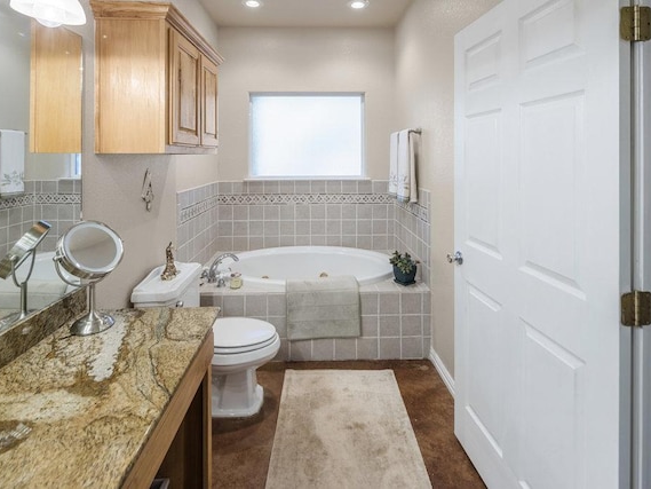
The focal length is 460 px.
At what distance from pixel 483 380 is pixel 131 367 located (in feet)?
4.51

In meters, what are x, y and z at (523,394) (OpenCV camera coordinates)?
(0.67, 0.51, 1.59)

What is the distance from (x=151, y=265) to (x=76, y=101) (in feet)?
3.54

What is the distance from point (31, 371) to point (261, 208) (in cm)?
342

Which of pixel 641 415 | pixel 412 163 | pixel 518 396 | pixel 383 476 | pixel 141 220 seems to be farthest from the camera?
pixel 412 163

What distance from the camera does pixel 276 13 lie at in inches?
155

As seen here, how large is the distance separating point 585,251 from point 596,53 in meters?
0.51

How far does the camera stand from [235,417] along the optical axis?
2.43 metres

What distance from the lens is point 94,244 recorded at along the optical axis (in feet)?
5.16

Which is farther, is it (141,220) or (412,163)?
(412,163)

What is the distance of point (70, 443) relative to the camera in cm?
81

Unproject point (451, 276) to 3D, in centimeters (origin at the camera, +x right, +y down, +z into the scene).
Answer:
(76, 19, 280)

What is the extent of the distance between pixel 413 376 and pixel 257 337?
1138 millimetres

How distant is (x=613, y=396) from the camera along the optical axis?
1165mm

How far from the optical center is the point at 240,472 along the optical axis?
78.2 inches

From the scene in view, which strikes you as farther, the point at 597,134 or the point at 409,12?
the point at 409,12

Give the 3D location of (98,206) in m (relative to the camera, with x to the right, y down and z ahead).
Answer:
(-0.95, -0.16, 1.92)

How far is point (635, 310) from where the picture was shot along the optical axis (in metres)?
1.13

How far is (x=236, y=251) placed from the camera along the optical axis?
448 cm

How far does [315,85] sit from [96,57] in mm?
2789

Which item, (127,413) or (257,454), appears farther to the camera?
(257,454)

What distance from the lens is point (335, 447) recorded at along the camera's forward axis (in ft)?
7.13

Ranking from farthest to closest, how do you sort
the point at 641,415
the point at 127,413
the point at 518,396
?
the point at 518,396 > the point at 641,415 > the point at 127,413
